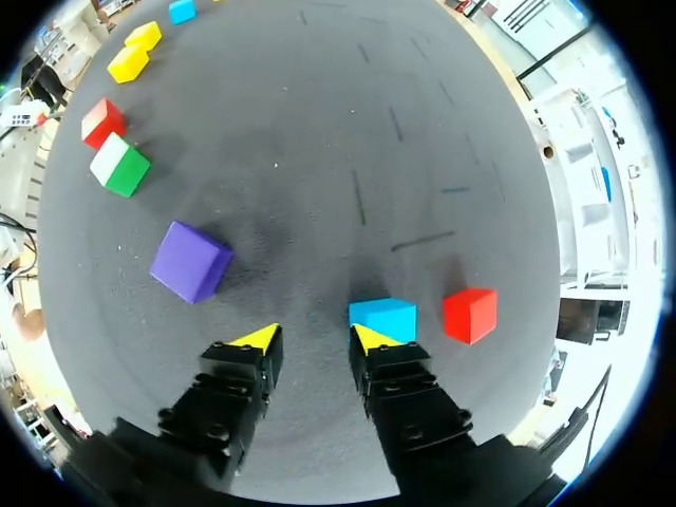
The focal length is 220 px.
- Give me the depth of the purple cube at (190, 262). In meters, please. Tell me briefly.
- Somewhere near 0.088 m.
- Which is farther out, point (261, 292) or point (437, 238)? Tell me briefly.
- Point (437, 238), by depth.
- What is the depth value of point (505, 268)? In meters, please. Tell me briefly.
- Roughly 0.156 m from the viewpoint.
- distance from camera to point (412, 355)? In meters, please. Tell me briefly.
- Point (412, 355) sits about 0.071 m away.
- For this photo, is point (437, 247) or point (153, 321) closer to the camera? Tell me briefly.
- That would be point (153, 321).
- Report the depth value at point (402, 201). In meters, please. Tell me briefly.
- Roughly 0.141 m.
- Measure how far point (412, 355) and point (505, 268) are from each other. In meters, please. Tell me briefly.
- It comes to 0.162 m.
